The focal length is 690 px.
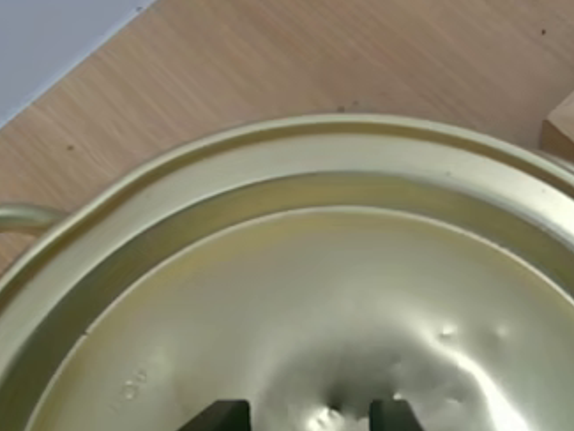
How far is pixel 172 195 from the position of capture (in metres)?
0.15

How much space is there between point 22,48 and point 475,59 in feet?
0.56

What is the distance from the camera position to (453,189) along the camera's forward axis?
0.448ft

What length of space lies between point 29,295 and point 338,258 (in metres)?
0.06

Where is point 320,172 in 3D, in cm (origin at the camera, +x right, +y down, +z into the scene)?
(0.7, -0.9, 14.3)

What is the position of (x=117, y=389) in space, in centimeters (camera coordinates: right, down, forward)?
(-3.5, 3.7, 14.8)

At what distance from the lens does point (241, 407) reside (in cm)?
12.5

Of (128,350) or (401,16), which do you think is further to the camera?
(401,16)

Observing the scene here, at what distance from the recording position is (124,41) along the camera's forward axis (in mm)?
272

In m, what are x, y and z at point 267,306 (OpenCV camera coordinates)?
(-0.004, 0.019, 0.146)

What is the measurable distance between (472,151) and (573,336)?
42 millimetres

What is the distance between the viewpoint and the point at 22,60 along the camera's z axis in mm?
280

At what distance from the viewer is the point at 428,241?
14.0cm

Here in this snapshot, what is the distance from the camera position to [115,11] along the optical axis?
10.85 inches

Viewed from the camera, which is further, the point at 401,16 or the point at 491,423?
the point at 401,16

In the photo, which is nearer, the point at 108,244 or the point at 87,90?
the point at 108,244

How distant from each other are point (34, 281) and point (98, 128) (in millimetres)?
123

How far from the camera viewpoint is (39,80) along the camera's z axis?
27.2 cm

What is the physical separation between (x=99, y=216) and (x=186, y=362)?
35mm

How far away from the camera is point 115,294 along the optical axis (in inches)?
5.91

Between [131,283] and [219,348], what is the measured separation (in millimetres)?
23
